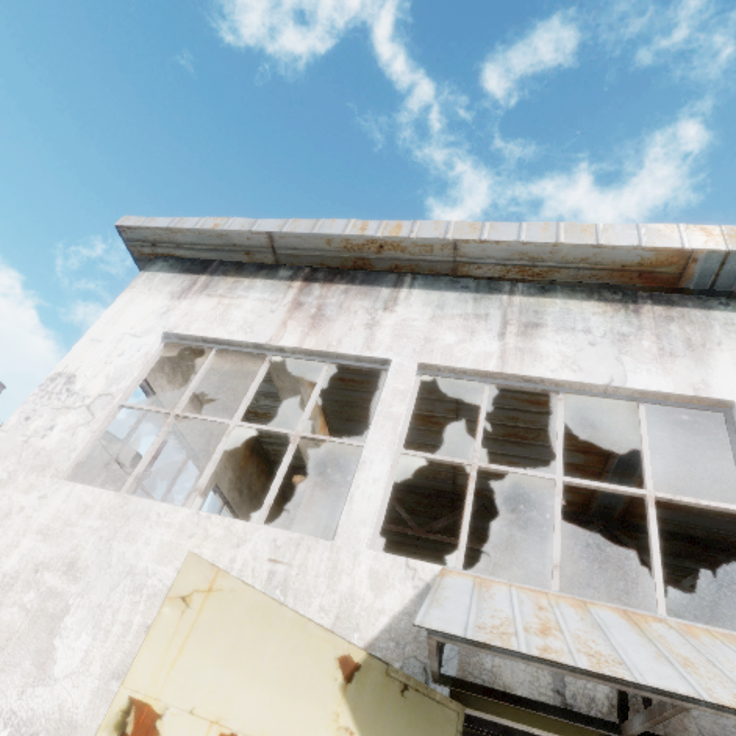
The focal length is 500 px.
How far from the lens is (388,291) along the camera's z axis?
7876 mm

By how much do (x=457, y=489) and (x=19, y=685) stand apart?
33.2 ft

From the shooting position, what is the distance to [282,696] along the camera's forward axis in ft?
9.83

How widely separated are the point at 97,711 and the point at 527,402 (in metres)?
8.12

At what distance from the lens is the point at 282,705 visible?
2.98 metres

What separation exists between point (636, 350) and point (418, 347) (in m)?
2.83

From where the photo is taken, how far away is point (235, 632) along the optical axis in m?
2.90

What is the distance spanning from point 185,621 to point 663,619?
3904 mm

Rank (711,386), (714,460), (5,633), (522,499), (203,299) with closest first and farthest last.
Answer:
(5,633)
(711,386)
(203,299)
(714,460)
(522,499)

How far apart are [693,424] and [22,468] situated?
35.2 ft

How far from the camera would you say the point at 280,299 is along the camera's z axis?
8.06 meters

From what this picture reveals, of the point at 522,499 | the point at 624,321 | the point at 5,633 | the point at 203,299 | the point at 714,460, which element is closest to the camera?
the point at 5,633

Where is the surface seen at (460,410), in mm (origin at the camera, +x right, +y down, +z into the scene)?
(1953, 884, 10596)

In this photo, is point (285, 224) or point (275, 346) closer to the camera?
point (275, 346)

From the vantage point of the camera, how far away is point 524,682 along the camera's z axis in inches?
166

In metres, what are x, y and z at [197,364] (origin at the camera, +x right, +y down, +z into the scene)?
(-3.60, -0.08, 10.58)

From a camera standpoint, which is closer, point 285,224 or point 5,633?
point 5,633

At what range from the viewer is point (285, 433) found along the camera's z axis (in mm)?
6460

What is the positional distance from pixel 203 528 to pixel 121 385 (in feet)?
9.40

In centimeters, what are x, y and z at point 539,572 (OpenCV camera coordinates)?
(537, 639, 1566)

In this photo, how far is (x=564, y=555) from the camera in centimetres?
1437

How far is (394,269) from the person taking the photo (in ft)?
27.1

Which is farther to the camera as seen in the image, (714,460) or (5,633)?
(714,460)
